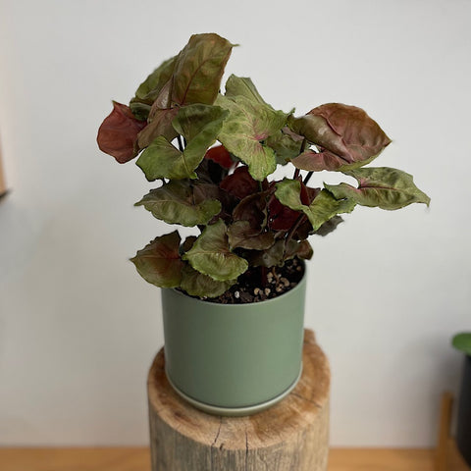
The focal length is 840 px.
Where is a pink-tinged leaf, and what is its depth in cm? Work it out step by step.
Pixel: (339, 137)
Edge pixels: (291, 129), (390, 139)
Size in pixels = sqrt((390 - 291)^2 + (139 - 129)^2) = 100 px
Actual size ≈ 8.6 cm
Depth = focal length * actual size / size in pixels = 840 * 8.6 / 100 = 72.2 cm
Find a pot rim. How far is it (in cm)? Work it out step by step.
Pixel: (247, 303)
Edge pixels: (161, 288), (305, 282)
Size in pixels = sqrt((305 - 161)^2 + (288 - 282)^2) = 144 px
Actual size ≈ 14.2 cm
Depth = focal length * actual size / size in pixels = 840 * 14.2 / 144 = 82.8 cm
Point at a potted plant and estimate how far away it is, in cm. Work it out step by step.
Pixel: (238, 219)
Edge pixels: (224, 39), (241, 413)
Size in pixels = sqrt((241 - 224)^2 + (413 - 39)^2) = 374 px
Actual size ≈ 34.2 cm
Depth = focal length * actual size / size in pixels = 840 * 34.2 / 374 = 76.8 cm
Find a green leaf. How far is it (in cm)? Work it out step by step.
Pixel: (381, 188)
Edge pixels: (326, 184), (428, 196)
Size in pixels = sqrt((428 - 326)^2 + (196 - 184)^2) = 103 px
Actual size ≈ 9.0 cm
Depth = focal length * actual size / size in pixels = 840 * 9.0 / 103 = 73.4 cm
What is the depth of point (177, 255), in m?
0.797
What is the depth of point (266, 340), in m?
0.801
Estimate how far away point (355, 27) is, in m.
1.011
